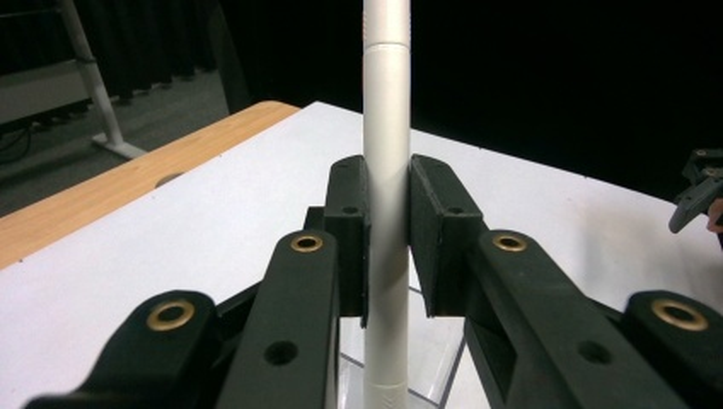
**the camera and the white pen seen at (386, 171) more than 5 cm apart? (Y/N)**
Y

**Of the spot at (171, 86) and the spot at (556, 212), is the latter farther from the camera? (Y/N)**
N

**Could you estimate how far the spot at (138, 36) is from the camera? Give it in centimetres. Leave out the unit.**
205.1

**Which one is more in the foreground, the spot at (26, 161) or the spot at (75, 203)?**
spot at (75, 203)

